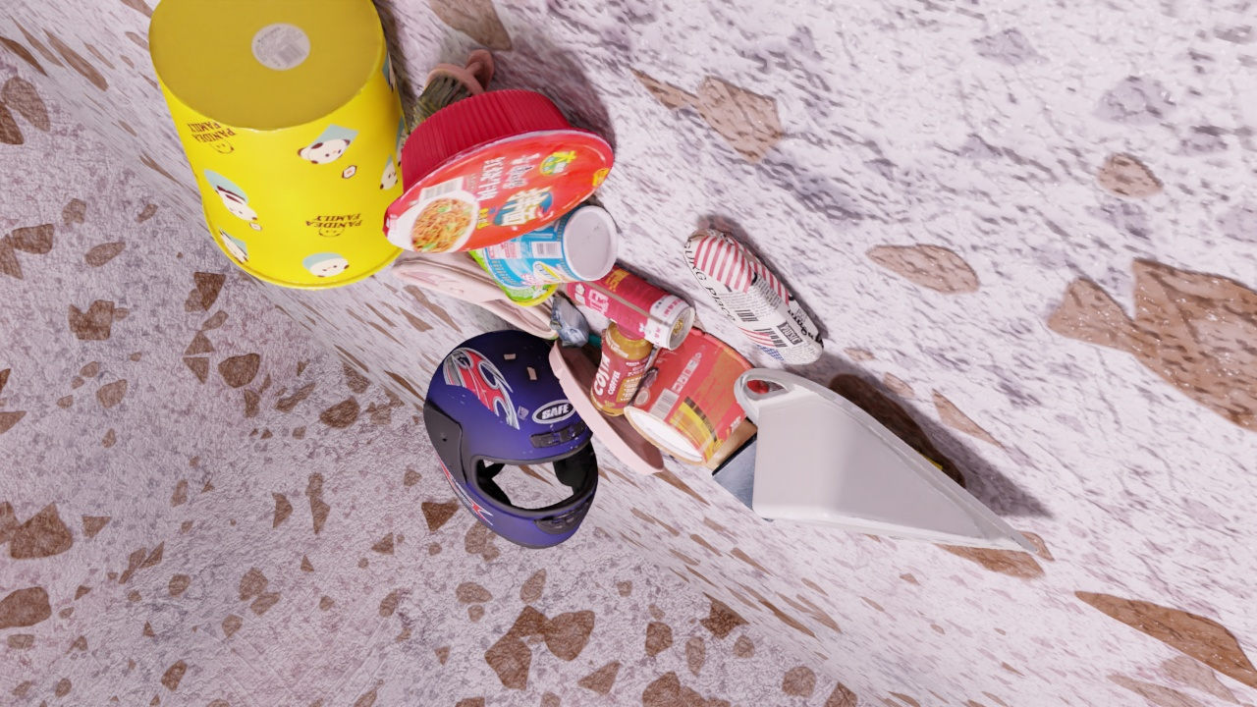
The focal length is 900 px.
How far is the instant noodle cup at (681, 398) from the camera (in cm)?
99.7
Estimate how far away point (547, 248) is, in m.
0.829
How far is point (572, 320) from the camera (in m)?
1.140
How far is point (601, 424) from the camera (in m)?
1.216
